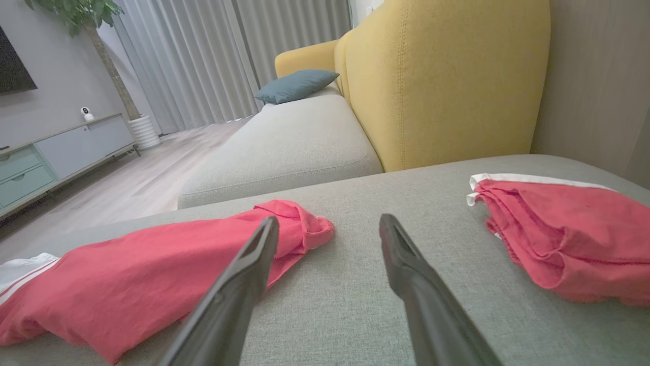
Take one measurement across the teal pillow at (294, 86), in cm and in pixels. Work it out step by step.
Physical size ≈ 53.6 cm
Opposite edges: (260, 99), (333, 72)
Size in pixels = √((333 − 260)² + (99 − 72)²) = 78 px
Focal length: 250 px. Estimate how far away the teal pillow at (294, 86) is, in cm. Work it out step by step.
Depth = focal length × physical size ÷ size in pixels = 250 × 53.6 ÷ 78 = 171.8 cm
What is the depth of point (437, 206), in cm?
31.2
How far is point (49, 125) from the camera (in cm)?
217.1
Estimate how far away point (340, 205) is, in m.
0.36
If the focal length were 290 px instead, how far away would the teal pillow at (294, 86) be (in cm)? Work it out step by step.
Depth = focal length × physical size ÷ size in pixels = 290 × 53.6 ÷ 78 = 199.3 cm
